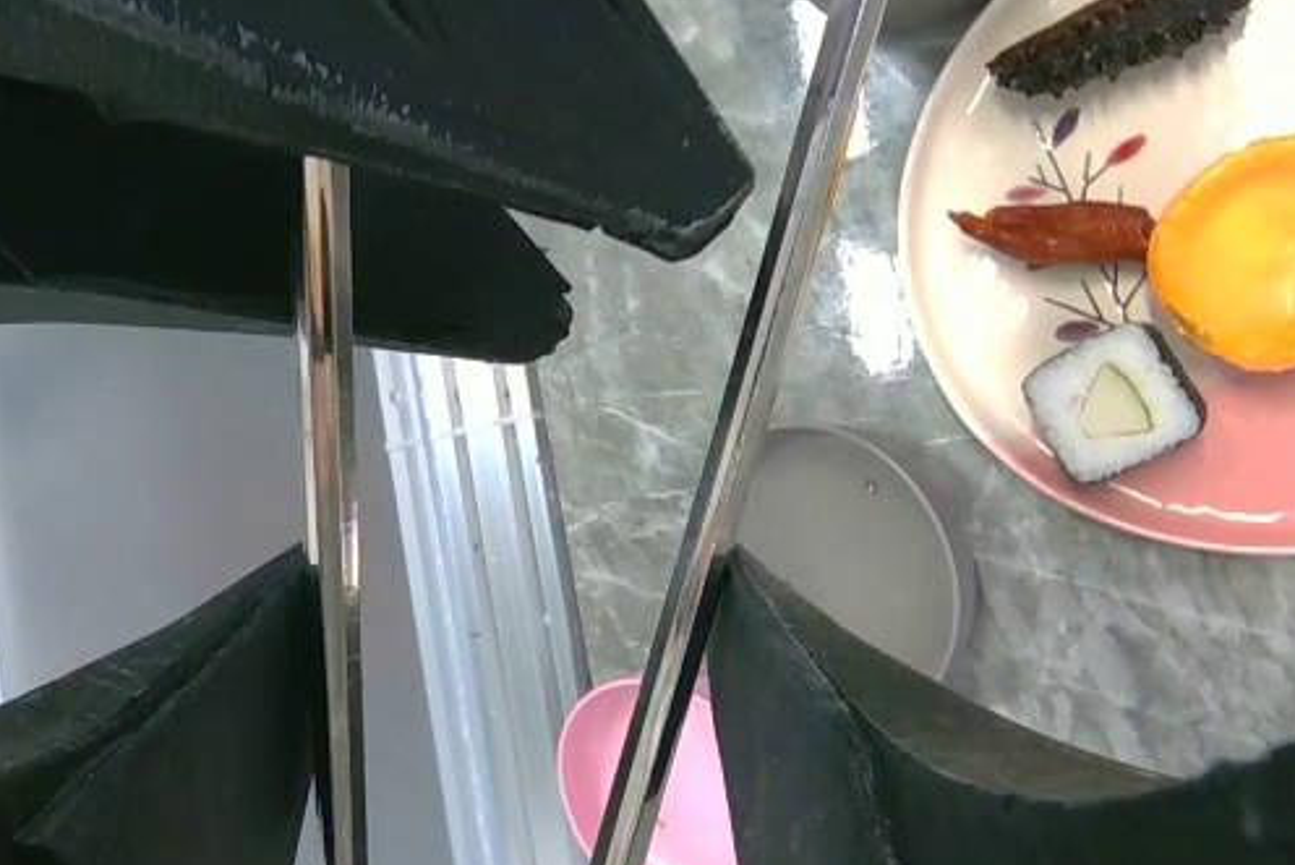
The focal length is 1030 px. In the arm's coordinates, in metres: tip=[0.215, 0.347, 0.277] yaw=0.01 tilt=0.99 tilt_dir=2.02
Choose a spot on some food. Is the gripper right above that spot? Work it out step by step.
Food: at (1170, 9)
Spot straight below the gripper: (936, 477)
Offset right in the picture ~ 0.068 m
Offset up in the picture ~ 0.141 m
Picture right, in the arm's axes = (cos(yaw), sin(yaw)) = (cos(0.01), sin(0.01)) = (1.000, 0.010)
Picture up, in the arm's axes = (-sin(yaw), cos(yaw)) = (-0.010, 1.000)
Move = offset right * picture right + offset up * picture up = 0.068 * (1.000, 0.010) + 0.141 * (-0.010, 1.000) = (0.067, 0.142) m
Goal = tip + move = (0.215, 0.347) + (0.067, 0.142) = (0.282, 0.489) m
Length of the move = sqrt(0.067**2 + 0.142**2) = 0.157 m
Lined up (within 0.02 m)? 0.157 >= 0.02, so no
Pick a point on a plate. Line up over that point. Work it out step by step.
Plate: at (1275, 479)
Spot straight below the gripper: (936, 477)
Offset right in the picture ~ 0.096 m
Offset up in the picture ~ 0.001 m
Picture right, in the arm's axes = (cos(yaw), sin(yaw)) = (cos(0.01), sin(0.01)) = (1.000, 0.010)
Picture up, in the arm's axes = (-sin(yaw), cos(yaw)) = (-0.010, 1.000)
Move = offset right * picture right + offset up * picture up = 0.096 * (1.000, 0.010) + 0.001 * (-0.010, 1.000) = (0.096, 0.002) m
Goal = tip + move = (0.215, 0.347) + (0.096, 0.002) = (0.311, 0.349) m
Length of the move = sqrt(0.096**2 + 0.002**2) = 0.096 m
Lined up already (within 0.02 m)? 0.096 >= 0.02, so no
